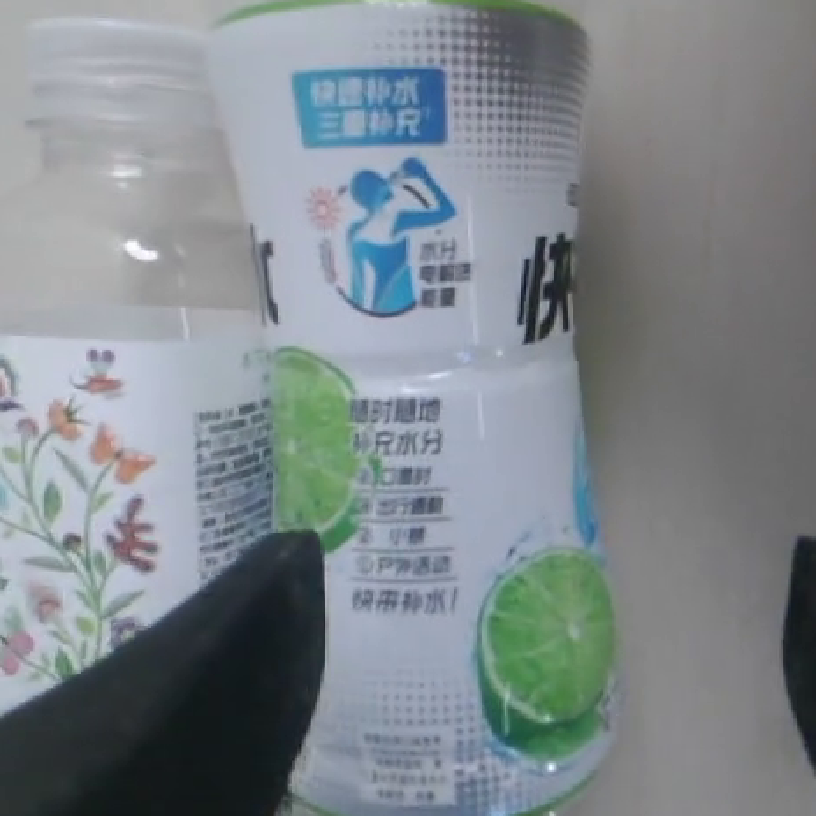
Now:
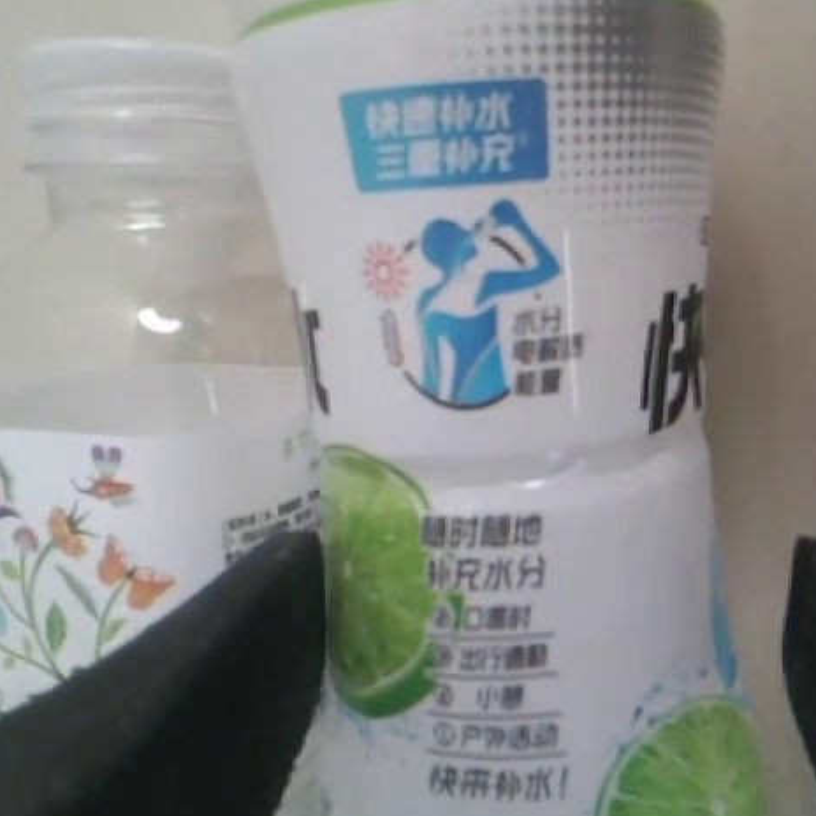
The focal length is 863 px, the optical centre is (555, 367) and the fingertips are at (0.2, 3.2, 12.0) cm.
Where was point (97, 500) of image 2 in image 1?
[91, 394]
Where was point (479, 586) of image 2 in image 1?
[392, 452]
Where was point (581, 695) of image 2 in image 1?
[468, 535]
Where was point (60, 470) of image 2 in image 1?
[59, 369]
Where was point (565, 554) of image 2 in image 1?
[458, 430]
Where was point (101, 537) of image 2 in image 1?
[93, 424]
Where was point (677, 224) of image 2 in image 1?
[548, 185]
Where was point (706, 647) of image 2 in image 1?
[569, 512]
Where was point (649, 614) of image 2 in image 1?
[525, 475]
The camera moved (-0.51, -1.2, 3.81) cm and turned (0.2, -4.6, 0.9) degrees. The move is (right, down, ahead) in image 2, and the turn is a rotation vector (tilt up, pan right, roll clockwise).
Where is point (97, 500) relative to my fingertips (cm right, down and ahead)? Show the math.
In image 1: (91, 394)
Lens distortion: small
Without the rotation = (91, 394) rotated by (-0.2, 4.6, -0.9) degrees = (177, 402)
Shift in y = 402 − 500 = -98 px
Pixels from centre = 402 − 367 = 35 px
Depth = (focal length × move down − pixels from centre × move ahead) ÷ shift = (863 × (-1.2) − 35 × 3.81) ÷ (-98) = (-1035.6 − 133.35) ÷ (-98) = -1168.95 ÷ (-98) = 11.9 cm
Right of the camera = (x − centre x) × depth ÷ focal length = (97 − 555) × 11.9 ÷ 863 = -6.3 cm
Down from the camera = (y − centre y) × depth ÷ focal length = (500 − 367) × 11.9 ÷ 863 = 1.8 cm
Offset = (right, down, depth) − fingertips = (-6.3, 1.8, 11.9) − (0.2, 3.2, 12.0) = (-6.5, -1.4, -0.1) cm
Is that point where the fingertips would close? no
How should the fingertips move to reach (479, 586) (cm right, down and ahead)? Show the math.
In image 1: (392, 452)
Lens distortion: small
Without the rotation = (392, 452) rotated by (-0.2, 4.6, -0.9) degrees = (464, 456)
Shift in y = 456 − 586 = -130 px
Pixels from centre = 456 − 367 = 89 px
Depth = (focal length × move down − pixels from centre × move ahead) ÷ shift = (863 × (-1.2) − 89 × 3.81) ÷ (-130) = (-1035.6 − 339.09) ÷ (-130) = -1374.69 ÷ (-130) = 10.6 cm
Right of the camera = (x − centre x) × depth ÷ focal length = (479 − 555) × 10.6 ÷ 863 = -0.9 cm
Down from the camera = (y − centre y) × depth ÷ focal length = (586 − 367) × 10.6 ÷ 863 = 2.7 cm
Offset = (right, down, depth) − fingertips = (-0.9, 2.7, 10.6) − (0.2, 3.2, 12.0) = (-1.1, -0.5, -1.4) cm
Is that point where the fingertips would close? yes
